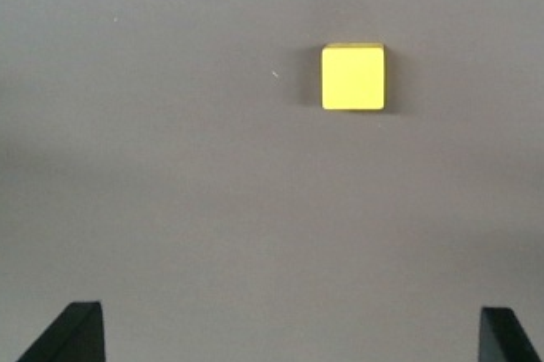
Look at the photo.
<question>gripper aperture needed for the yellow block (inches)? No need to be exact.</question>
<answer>2 inches</answer>
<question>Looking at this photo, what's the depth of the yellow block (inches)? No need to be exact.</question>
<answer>20 inches</answer>
